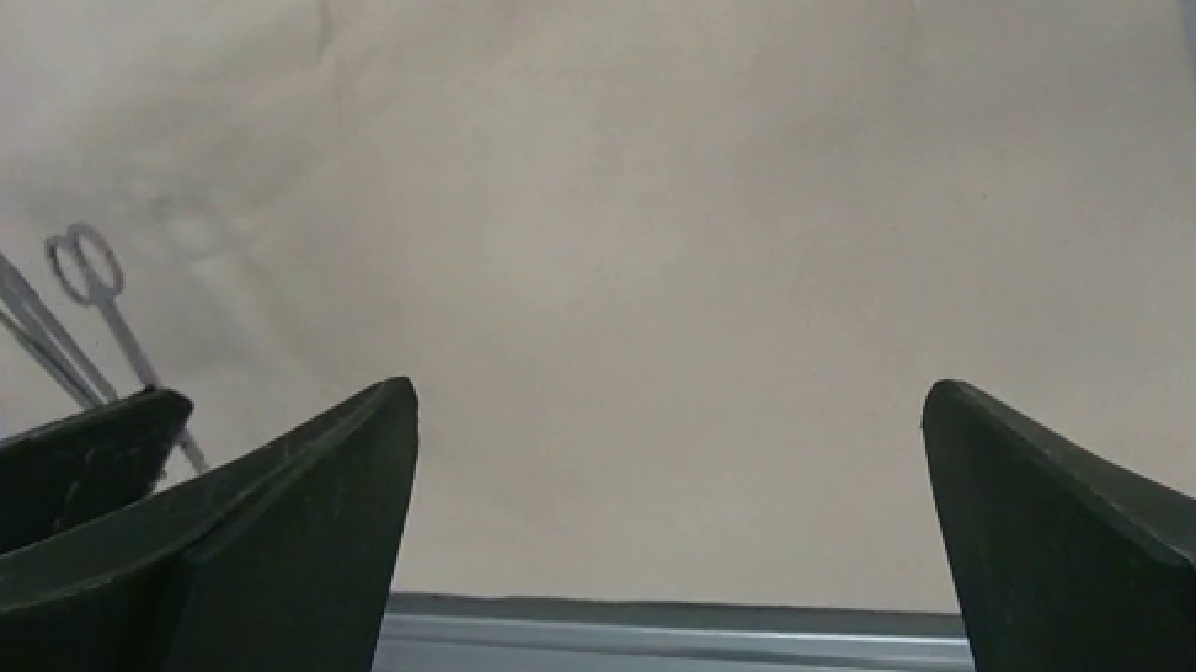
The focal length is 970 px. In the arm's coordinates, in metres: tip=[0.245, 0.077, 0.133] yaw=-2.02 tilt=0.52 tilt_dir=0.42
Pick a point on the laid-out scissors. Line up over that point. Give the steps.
Laid-out scissors: at (82, 262)
Spot straight below the gripper: (869, 120)
Error right in the image: about -0.340 m
Error up in the image: about -0.119 m
Image right, in the arm's axes = (cos(yaw), sin(yaw)) = (cos(-2.02), sin(-2.02)) = (-0.434, -0.901)
Image up, in the arm's axes = (-sin(yaw), cos(yaw)) = (0.901, -0.434)
Move = error right * image right + error up * image up = -0.340 * (-0.434, -0.901) + (-0.119) * (0.901, -0.434) = (0.040, 0.358) m
Goal = tip + move = (0.245, 0.077) + (0.040, 0.358) = (0.285, 0.435) m
Distance to move = sqrt(0.040^2 + 0.358^2) = 0.360 m
Already lined up (within 0.02 m)? 0.360 >= 0.02, so no
